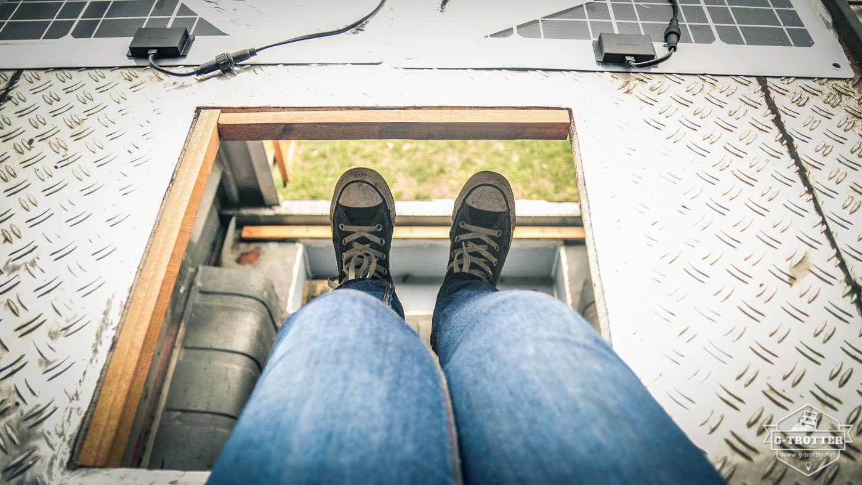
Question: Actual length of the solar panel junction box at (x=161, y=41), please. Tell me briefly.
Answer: close to 106 mm

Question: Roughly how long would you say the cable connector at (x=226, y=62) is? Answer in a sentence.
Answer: I make the cable connector at (x=226, y=62) about 103 mm.

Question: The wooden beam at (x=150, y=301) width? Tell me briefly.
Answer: 44 mm wide.

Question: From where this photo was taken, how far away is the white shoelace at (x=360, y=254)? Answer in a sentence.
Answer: It's 851 mm away.

